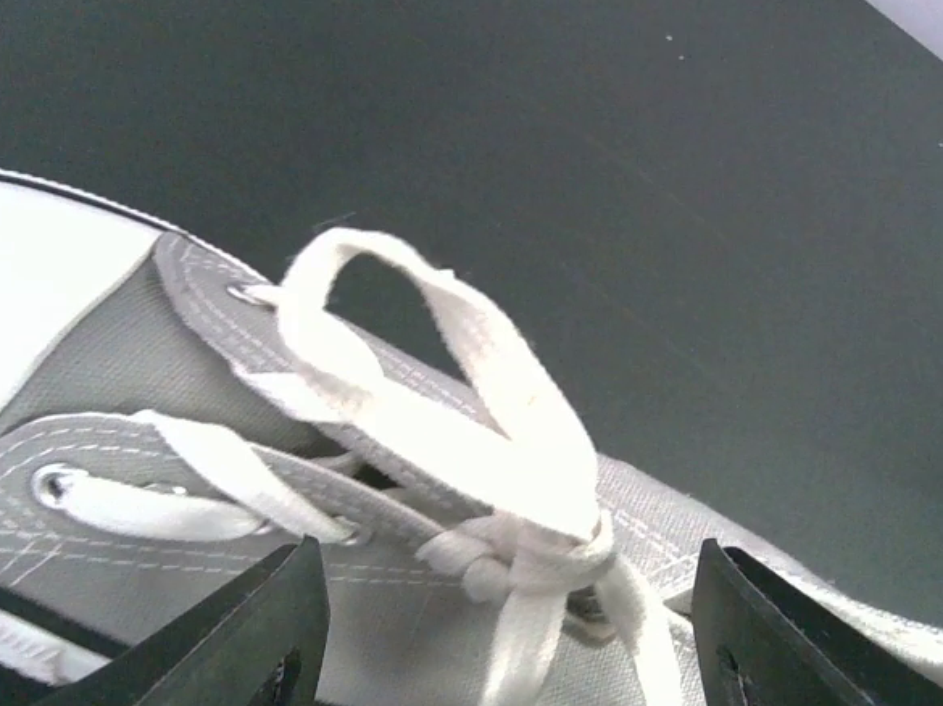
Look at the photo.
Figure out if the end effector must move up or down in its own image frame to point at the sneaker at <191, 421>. up
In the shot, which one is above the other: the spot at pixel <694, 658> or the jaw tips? the jaw tips
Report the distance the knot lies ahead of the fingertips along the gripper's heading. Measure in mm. 19
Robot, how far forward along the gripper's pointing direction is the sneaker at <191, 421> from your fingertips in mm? 20
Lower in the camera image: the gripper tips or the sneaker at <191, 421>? the gripper tips
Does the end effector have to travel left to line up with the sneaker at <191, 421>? yes
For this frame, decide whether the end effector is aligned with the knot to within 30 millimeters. yes
